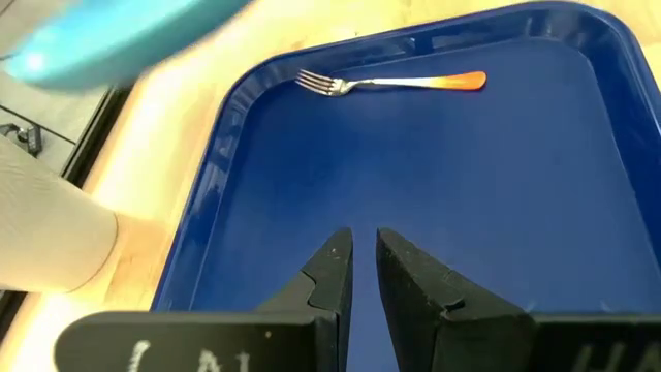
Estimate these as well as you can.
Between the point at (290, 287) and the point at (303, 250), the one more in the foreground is the point at (290, 287).
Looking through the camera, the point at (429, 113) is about 0.28 m away.
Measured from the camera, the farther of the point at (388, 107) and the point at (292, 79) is the point at (292, 79).
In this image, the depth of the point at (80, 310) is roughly 0.30 m.
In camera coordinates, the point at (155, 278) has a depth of 0.29 m.
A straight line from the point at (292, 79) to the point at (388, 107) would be 0.12 m long.
